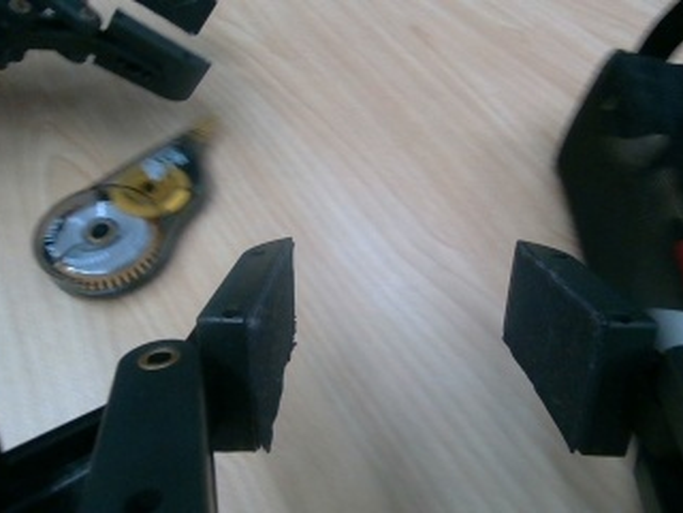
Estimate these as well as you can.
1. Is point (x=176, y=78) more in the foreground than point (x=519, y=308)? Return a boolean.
False
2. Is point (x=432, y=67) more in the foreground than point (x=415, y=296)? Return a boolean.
False
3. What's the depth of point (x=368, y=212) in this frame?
About 211 millimetres.
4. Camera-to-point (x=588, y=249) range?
About 191 millimetres.
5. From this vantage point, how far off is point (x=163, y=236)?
About 186 millimetres.
